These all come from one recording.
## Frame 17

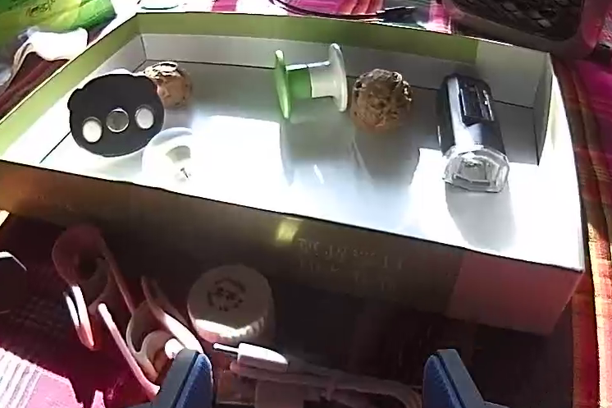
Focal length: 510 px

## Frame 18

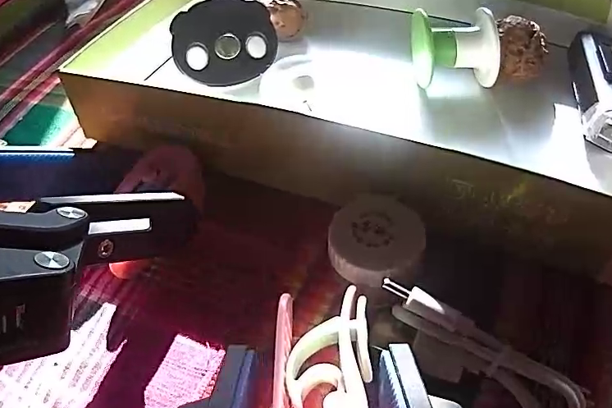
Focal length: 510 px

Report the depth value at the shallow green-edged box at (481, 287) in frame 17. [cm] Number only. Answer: 14.6
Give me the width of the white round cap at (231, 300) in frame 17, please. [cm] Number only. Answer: 2.6
